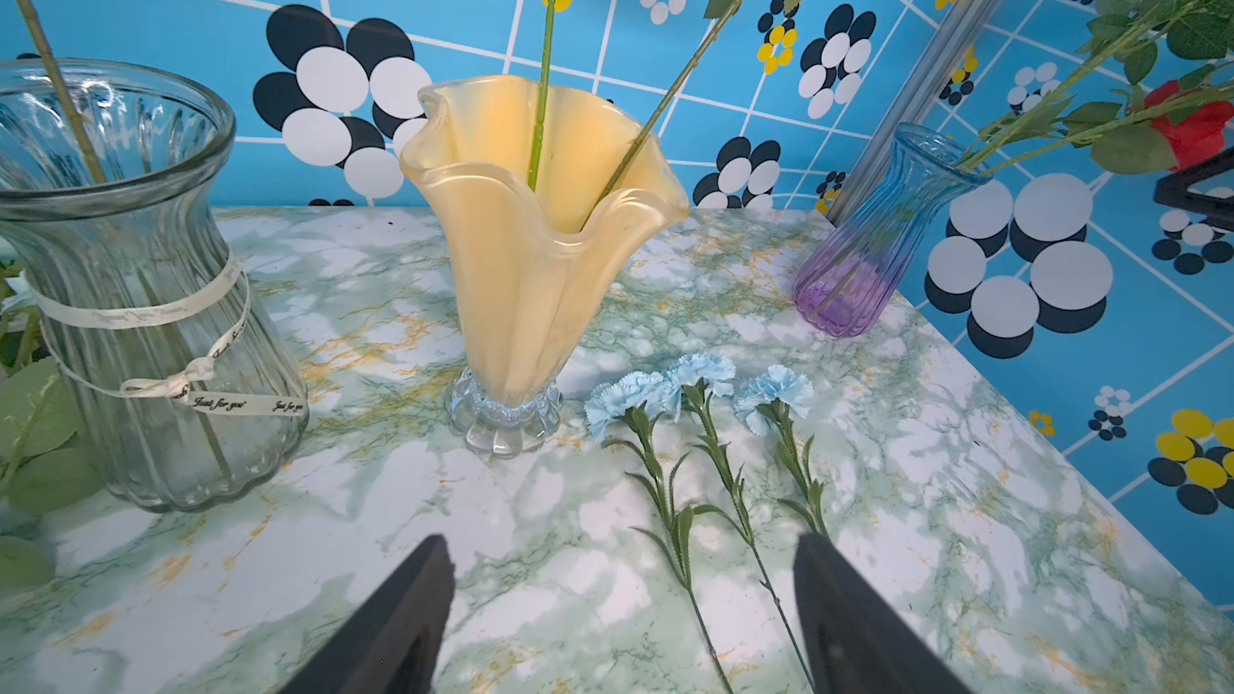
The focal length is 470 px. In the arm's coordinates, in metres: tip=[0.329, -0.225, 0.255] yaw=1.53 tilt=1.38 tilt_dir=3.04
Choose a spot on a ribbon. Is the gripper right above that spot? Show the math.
Ribbon: at (225, 400)
Spot straight below the gripper: below the picture
Error right in the picture ≈ -0.167 m
Error up in the picture ≈ 0.115 m
Picture right, in the arm's axes = (cos(yaw), sin(yaw)) = (cos(1.53), sin(1.53)) = (0.041, 0.999)
Picture up, in the arm's axes = (-sin(yaw), cos(yaw)) = (-0.999, 0.041)
Move = error right × picture right + error up × picture up = -0.167 × (0.041, 0.999) + 0.115 × (-0.999, 0.041) = (-0.122, -0.162) m
New position = tip + move = (0.329, -0.225) + (-0.122, -0.162) = (0.207, -0.387) m
Length of the move = √((-0.122)² + (-0.162)²) = 0.203 m
Lined up (within 0.02 m)? 0.203 ≥ 0.02, so no
